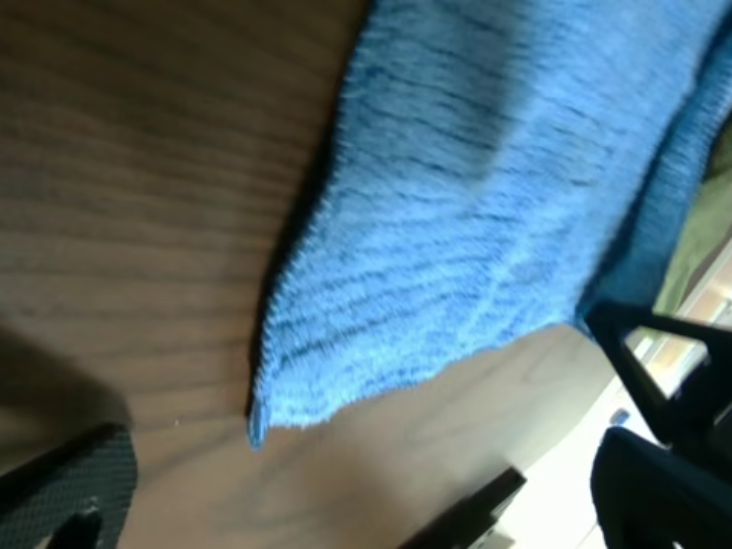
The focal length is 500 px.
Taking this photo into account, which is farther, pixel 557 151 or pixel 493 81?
pixel 557 151

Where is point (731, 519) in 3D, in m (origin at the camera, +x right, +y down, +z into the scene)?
(0.045, 0.031, 0.062)

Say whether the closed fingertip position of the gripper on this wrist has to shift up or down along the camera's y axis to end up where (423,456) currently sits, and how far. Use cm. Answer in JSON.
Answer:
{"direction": "down", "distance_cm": 6.9}

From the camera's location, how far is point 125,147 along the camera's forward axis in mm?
69

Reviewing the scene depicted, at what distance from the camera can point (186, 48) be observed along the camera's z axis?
2.65 inches

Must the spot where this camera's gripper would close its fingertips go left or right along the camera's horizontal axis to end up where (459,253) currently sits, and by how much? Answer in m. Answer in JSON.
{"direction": "right", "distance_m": 0.031}

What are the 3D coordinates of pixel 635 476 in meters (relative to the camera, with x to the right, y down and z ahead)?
(0.044, 0.033, 0.082)

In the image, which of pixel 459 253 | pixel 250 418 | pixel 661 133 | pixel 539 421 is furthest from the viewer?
pixel 539 421

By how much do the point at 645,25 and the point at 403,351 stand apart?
0.132 m

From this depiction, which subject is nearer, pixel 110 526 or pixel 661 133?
pixel 110 526

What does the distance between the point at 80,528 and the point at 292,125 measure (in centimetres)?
7.7

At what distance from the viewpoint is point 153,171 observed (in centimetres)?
7.4

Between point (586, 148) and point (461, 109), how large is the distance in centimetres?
8.7

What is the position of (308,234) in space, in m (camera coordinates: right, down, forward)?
(-0.012, -0.008, 0.102)

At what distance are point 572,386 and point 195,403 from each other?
0.503m

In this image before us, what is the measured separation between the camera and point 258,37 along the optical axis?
0.241 feet

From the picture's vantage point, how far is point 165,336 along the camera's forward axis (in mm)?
95

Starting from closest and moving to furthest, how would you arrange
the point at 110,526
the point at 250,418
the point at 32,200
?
the point at 32,200
the point at 110,526
the point at 250,418

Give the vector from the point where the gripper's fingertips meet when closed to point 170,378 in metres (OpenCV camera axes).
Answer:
(-0.038, -0.012, 0.007)

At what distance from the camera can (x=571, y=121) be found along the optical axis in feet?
0.527

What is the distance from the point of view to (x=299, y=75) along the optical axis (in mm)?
83

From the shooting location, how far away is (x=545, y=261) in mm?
216

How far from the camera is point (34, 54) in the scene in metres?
0.056

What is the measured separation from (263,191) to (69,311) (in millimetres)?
38

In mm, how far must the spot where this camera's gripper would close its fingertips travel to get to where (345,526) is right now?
184

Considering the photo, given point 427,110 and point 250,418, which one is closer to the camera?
point 427,110

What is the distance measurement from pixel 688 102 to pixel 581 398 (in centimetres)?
51.1
